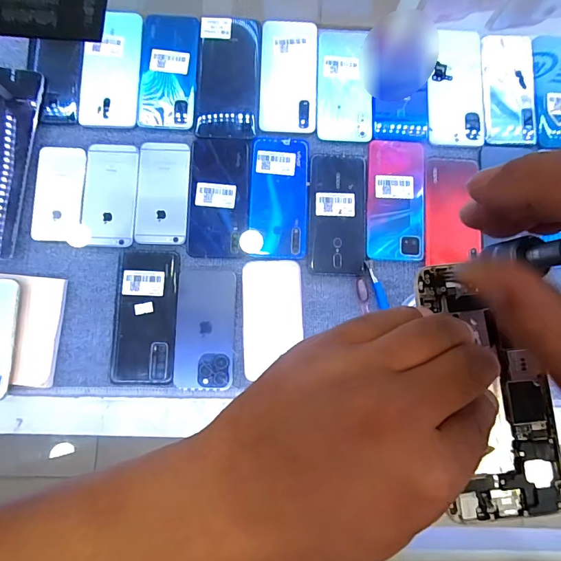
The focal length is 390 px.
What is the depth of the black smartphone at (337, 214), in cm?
50.6
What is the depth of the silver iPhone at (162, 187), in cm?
50.5
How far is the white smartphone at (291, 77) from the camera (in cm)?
52.8
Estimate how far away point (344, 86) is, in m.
0.525
